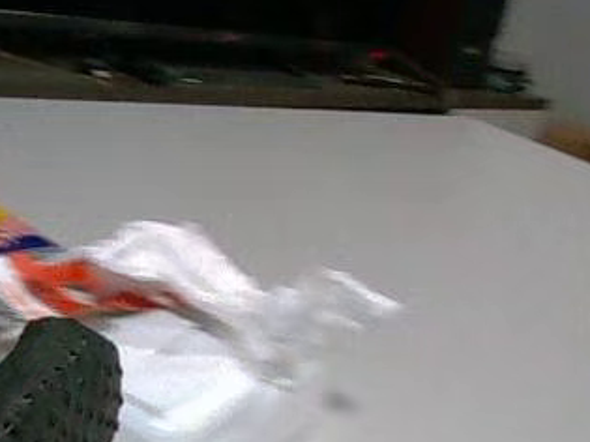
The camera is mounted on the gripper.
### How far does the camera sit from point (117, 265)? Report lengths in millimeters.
About 316 mm.

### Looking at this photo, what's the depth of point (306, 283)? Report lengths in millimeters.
About 317 mm.

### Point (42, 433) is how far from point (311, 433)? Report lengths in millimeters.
About 257 mm.

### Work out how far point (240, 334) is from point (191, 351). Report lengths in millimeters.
About 23 mm.

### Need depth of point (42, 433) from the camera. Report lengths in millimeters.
About 76 mm.

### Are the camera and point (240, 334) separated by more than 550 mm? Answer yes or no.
No.

